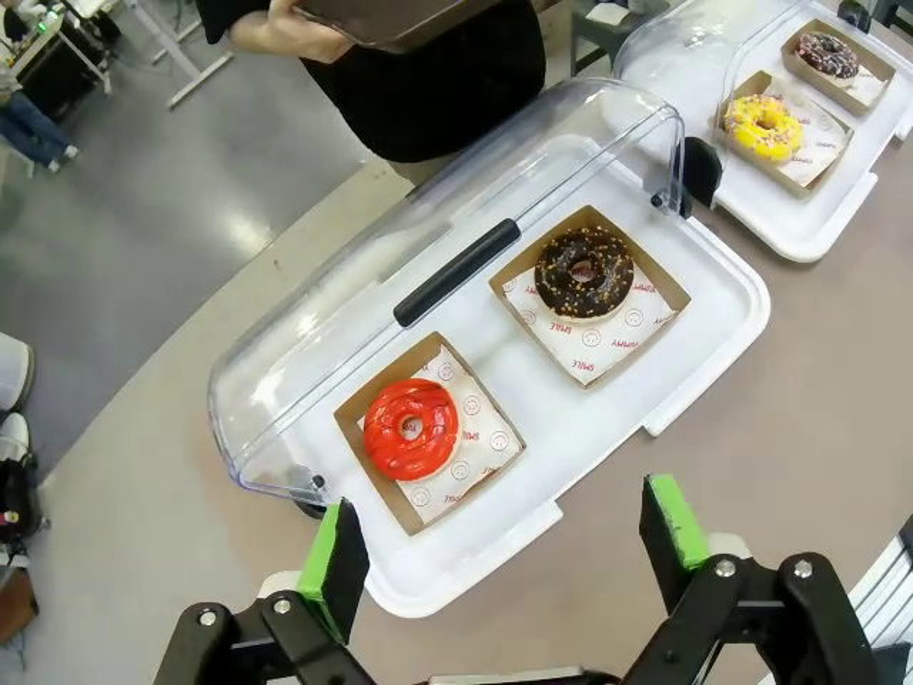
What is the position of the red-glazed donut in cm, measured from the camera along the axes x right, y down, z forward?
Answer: (-4.8, 9.6, 45.1)
